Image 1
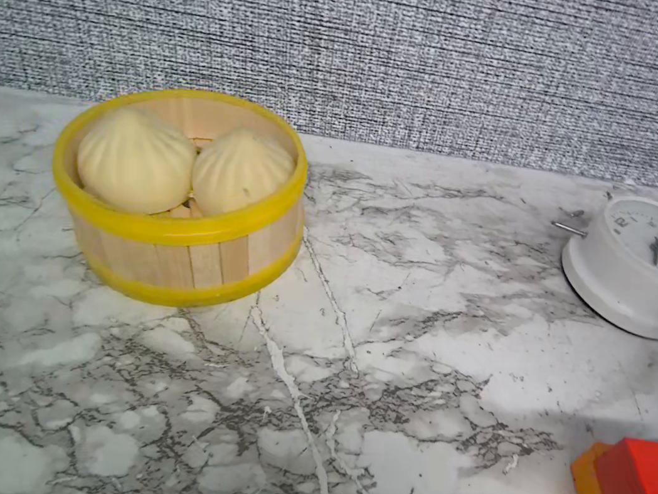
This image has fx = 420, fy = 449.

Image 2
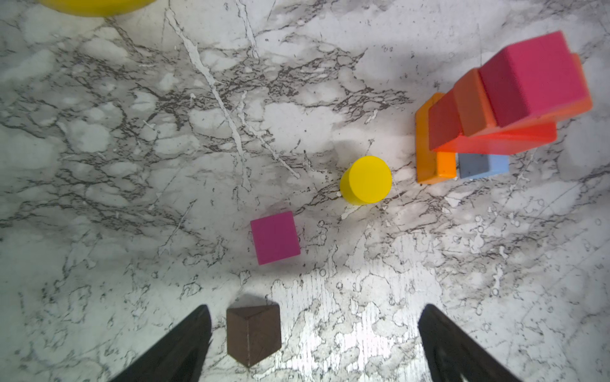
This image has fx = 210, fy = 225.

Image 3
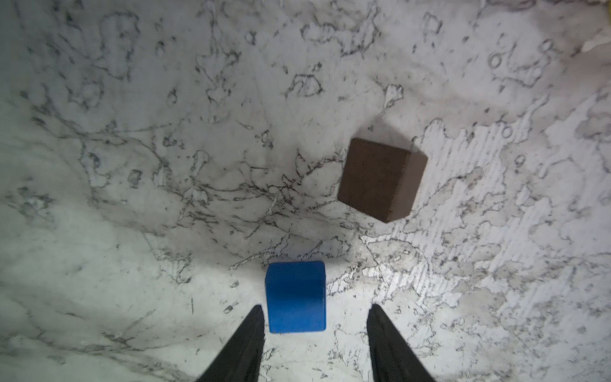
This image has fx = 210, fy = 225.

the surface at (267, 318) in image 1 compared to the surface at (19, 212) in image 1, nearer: the surface at (267, 318) in image 1
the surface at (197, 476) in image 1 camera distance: 213 mm
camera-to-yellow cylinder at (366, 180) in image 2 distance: 142 mm
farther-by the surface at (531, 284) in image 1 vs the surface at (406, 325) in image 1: 47 mm
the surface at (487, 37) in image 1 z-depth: 454 mm
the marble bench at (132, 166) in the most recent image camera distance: 100 mm
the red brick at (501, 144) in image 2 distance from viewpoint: 131 mm
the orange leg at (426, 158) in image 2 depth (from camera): 163 mm
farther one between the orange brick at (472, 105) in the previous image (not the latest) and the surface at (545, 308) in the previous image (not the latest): the surface at (545, 308) in the previous image (not the latest)
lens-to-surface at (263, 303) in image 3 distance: 123 mm
